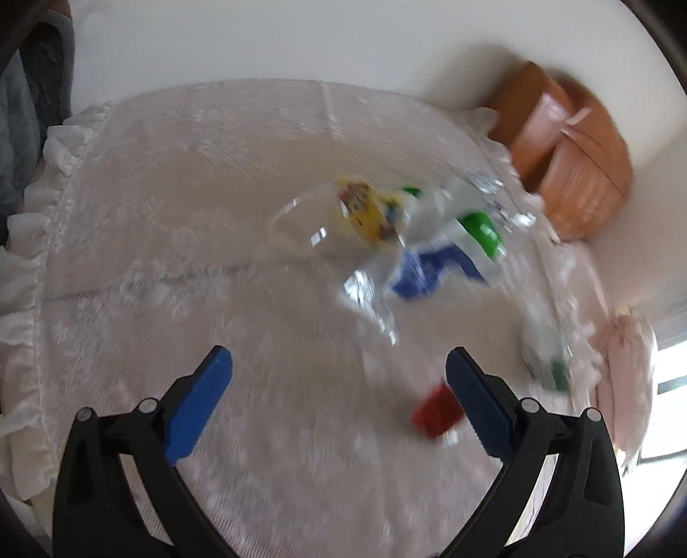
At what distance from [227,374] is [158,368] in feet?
0.255

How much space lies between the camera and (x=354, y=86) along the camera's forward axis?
322 millimetres

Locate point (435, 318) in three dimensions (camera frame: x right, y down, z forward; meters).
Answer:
(0.081, 0.032, 0.210)

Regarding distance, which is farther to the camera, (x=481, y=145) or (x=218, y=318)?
(x=481, y=145)

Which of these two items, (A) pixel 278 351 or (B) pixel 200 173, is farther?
(B) pixel 200 173

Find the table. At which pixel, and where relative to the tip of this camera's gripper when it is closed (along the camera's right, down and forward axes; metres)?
(180, 266), offset (-0.112, -0.044, 0.034)

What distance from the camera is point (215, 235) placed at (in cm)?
18.0

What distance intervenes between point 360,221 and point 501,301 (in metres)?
0.186

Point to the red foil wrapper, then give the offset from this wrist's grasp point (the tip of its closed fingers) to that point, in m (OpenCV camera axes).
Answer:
[436,414], offset (0.062, 0.051, 0.014)

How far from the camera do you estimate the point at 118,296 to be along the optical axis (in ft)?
0.464

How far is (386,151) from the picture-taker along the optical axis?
270mm

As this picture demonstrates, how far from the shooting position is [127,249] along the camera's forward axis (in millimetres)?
154

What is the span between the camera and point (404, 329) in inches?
7.79

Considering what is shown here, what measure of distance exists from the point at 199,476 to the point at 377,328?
16.8cm

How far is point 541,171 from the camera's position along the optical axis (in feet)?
1.336

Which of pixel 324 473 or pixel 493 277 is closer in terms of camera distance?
pixel 324 473

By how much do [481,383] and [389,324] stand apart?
0.381 feet

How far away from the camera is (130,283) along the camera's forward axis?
148 millimetres

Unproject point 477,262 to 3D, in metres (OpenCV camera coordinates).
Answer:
(0.104, -0.013, 0.180)
